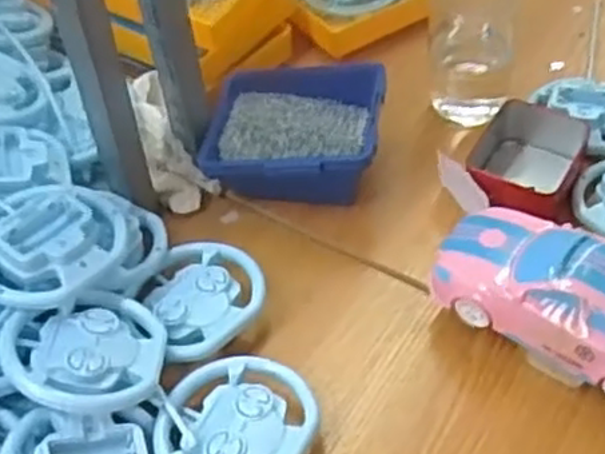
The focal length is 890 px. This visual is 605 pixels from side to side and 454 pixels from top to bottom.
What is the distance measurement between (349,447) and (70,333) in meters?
0.193

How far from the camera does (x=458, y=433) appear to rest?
575mm

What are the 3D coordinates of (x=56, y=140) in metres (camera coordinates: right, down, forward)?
(-0.187, -0.066, 0.706)

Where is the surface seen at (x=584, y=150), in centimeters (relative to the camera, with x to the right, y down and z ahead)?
(22.1, -6.0, 67.7)

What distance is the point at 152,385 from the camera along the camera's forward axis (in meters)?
0.579

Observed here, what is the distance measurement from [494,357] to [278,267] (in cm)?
17.7

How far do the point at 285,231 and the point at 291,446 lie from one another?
19.3 cm

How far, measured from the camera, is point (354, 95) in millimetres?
742

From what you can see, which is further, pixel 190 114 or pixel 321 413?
pixel 190 114

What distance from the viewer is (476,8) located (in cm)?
72.1

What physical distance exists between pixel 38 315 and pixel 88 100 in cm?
14.9

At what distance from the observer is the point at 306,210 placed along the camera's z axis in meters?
0.706

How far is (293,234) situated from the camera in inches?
27.27

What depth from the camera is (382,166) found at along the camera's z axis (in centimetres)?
74.0

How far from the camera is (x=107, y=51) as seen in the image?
0.602m

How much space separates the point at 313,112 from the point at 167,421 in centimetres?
28.6

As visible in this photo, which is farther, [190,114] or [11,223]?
[190,114]

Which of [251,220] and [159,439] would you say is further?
[251,220]

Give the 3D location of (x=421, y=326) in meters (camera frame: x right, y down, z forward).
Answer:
(0.085, 0.071, 0.629)

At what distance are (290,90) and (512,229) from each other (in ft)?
0.819

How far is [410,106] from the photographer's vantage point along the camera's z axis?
774mm
